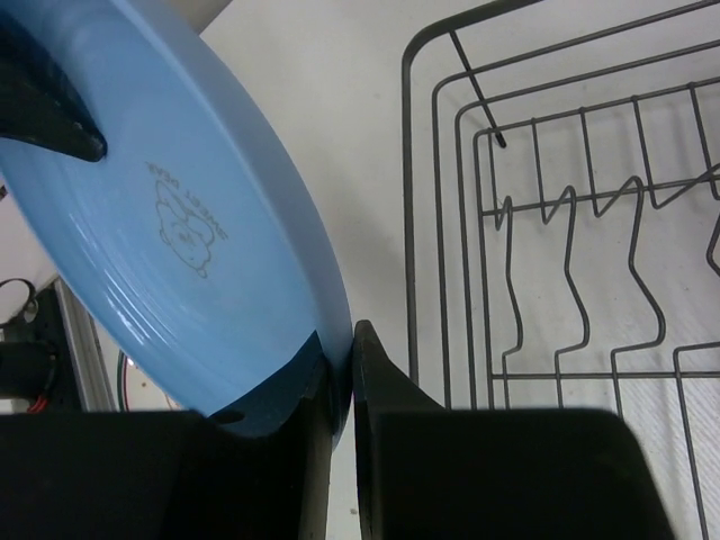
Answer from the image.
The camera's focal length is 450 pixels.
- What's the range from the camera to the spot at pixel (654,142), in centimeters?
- 28.7 cm
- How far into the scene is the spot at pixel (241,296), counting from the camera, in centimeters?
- 17.7 cm
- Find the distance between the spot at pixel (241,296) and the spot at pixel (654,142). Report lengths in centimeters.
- 27.9 cm
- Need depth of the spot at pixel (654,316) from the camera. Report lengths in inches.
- 10.6 in
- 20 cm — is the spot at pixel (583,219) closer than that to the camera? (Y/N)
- N
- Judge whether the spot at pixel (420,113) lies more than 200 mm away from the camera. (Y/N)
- Y
